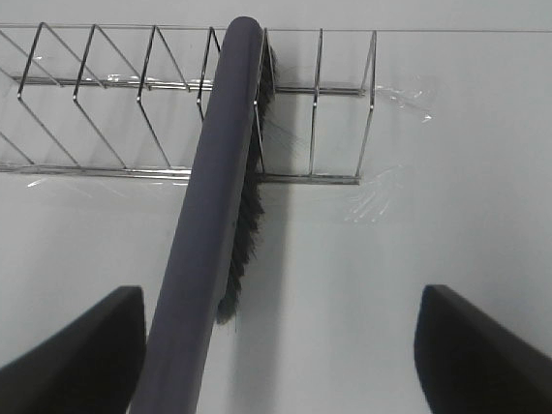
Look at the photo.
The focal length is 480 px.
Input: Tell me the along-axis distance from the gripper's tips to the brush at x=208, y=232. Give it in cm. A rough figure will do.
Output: 13 cm.
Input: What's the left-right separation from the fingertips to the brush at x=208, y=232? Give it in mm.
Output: 35 mm to the left.
